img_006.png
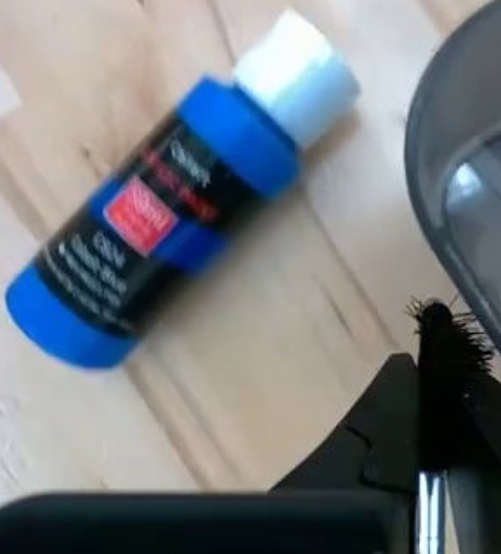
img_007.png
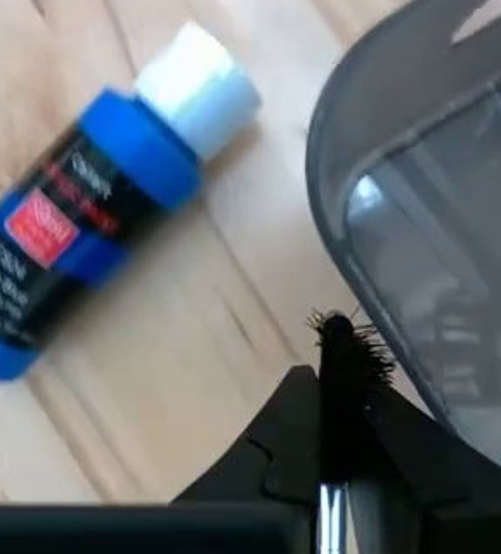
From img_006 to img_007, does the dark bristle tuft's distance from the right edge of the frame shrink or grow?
grow
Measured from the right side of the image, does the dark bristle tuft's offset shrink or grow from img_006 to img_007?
grow
